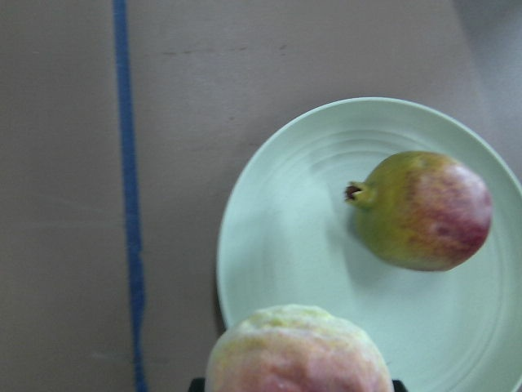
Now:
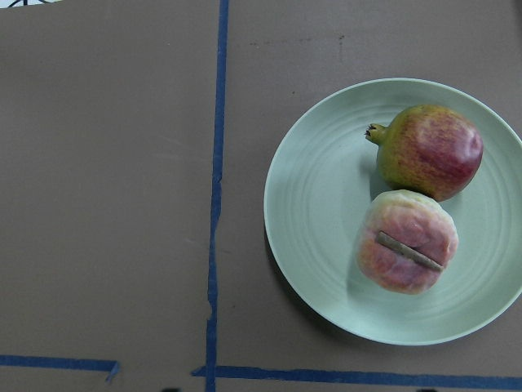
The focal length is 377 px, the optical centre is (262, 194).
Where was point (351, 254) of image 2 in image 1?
hidden
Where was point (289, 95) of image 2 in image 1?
[226, 123]
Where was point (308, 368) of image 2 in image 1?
out of view
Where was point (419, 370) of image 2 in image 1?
out of view
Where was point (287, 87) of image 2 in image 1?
[222, 112]
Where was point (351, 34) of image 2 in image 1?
[296, 43]
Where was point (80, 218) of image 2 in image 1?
out of view
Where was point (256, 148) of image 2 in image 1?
[189, 199]
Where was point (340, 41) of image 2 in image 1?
[283, 51]
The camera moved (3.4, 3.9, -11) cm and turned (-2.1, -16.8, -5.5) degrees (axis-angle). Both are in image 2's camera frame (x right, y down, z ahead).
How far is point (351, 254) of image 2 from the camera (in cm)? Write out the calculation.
In image 1: hidden, so can't triangulate
Depth by eye ≈ 34.1 cm
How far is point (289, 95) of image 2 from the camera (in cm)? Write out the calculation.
In image 1: (226, 123)
Lens distortion: small
Corrected for the turn = (226, 123) rotated by (2.1, 16.8, 5.5) degrees = (346, 109)
Parallax in x = 346 - 289 = 57 px
Pixels from centre = 346 - 262 = 84 px
Depth = (focal length × move right - pixels from centre × move ahead) / parallax = (377 × 3.4 - 84 × (-11)) / 57 = (1281.8 - (-924)) / 57 = 2205.8 / 57 = 38.7 cm
